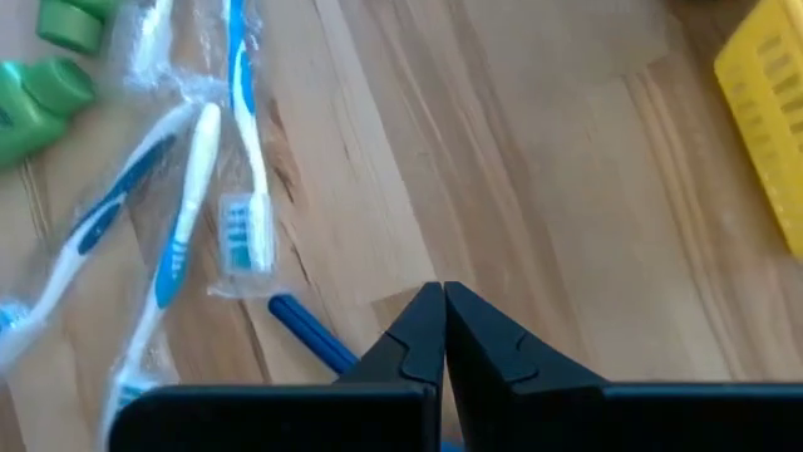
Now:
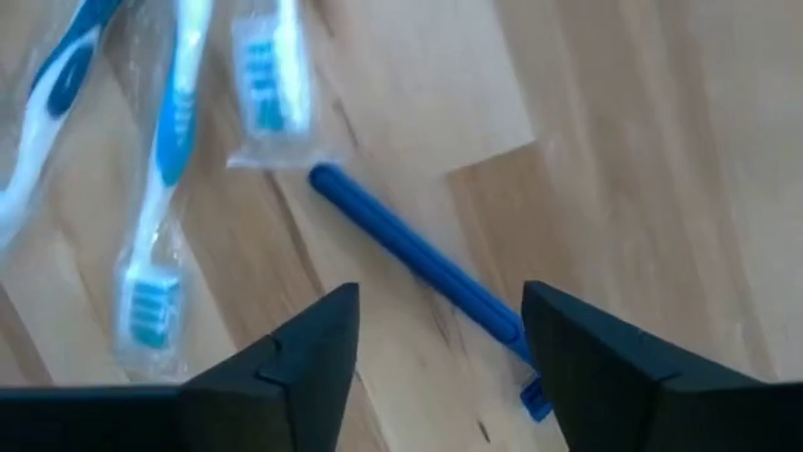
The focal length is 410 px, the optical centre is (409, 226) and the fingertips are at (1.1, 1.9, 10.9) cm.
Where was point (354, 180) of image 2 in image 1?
[302, 306]
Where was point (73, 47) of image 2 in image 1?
[106, 206]
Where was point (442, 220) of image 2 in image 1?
[368, 334]
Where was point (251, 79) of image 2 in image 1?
[231, 234]
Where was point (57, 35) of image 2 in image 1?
[96, 198]
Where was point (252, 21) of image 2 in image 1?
[236, 195]
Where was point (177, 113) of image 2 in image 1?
[174, 255]
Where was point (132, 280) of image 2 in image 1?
[121, 383]
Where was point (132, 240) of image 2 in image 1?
[126, 349]
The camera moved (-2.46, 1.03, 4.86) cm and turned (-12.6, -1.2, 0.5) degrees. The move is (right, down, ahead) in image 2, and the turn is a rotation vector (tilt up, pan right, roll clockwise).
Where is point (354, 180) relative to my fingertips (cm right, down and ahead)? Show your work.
Same point in image 1: (302, 306)
Lens distortion: small
Corrected for the turn = (302, 306) rotated by (12.6, 1.2, -0.5) degrees = (313, 216)
Parallax in x = 313 − 354 = -41 px
Pixels from centre = 313 − 409 = -96 px
Depth = (focal length × move right − pixels from centre × move ahead) / parallax = (410 × (-2.46) − (-96) × 4.86) / (-41) = (-1008.6 − (-466.56)) / (-41) = -542.04 / (-41) = 13.2 cm
Right of the camera = (x − centre x) × depth / focal length = (354 − 409) × 13.2 / 410 = -1.8 cm
Down from the camera = (y − centre y) × depth / focal length = (180 − 226) × 13.2 / 410 = -1.5 cm
Offset = (right, down, depth) − fingertips = (-1.8, -1.5, 13.2) − (1.1, 1.9, 10.9) = (-2.9, -3.4, 2.3) cm
Would closing now pinch that exact spot? no
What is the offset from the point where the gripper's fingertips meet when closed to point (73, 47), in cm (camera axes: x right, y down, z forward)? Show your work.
Same point in image 1: (106, 206)
Lens distortion: small
Corrected for the turn = (106, 206) rotated by (12.6, 1.2, -0.5) degrees = (108, 117)
Parallax in y = 117 − 47 = 70 px
Pixels from centre = 117 − 226 = -109 px
Depth = (focal length × move down − pixels from centre × move ahead) / parallax = (410 × 1.03 − (-109) × 4.86) / 70 = (422.3 − (-529.74)) / 70 = 952.04 / 70 = 13.6 cm
Right of the camera ≈ -11.3 cm
Down from the camera ≈ -6.0 cm
Offset = (right, down, depth) − fingertips = (-11.3, -6.0, 13.6) − (1.1, 1.9, 10.9) = (-12.4, -7.9, 2.7) cm
Would closing now pinch that exact spot? no
